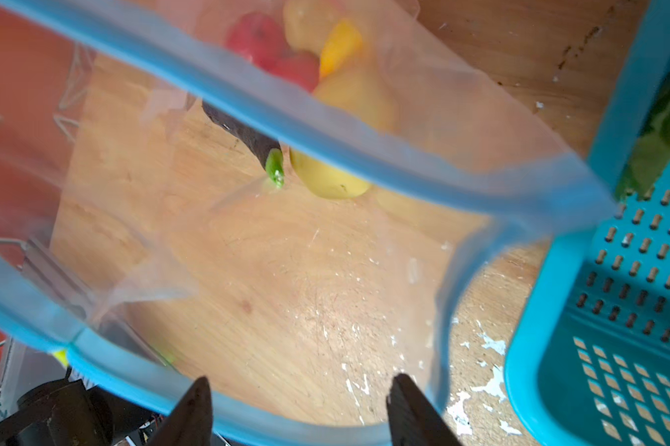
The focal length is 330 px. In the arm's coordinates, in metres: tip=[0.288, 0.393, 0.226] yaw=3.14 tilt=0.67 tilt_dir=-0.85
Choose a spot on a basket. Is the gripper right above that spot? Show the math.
Basket: pixel (649, 365)
Where the gripper would land: (415, 270)
Error right in the image ≈ 0.139 m
Error up in the image ≈ -0.043 m
Image right, in the arm's axes = (cos(yaw), sin(yaw)) = (cos(3.14), sin(3.14)) = (-1.000, 0.002)
Image up, in the arm's axes = (-sin(yaw), cos(yaw)) = (-0.002, -1.000)
Move = error right * image right + error up * image up = 0.139 * (-1.000, 0.002) + (-0.043) * (-0.002, -1.000) = (-0.139, 0.043) m
Target = tip + move = (0.288, 0.393) + (-0.139, 0.043) = (0.149, 0.436) m
Distance to move = sqrt((-0.139)^2 + 0.043^2) = 0.145 m
Lined up (within 0.02 m)? 0.145 >= 0.02, so no
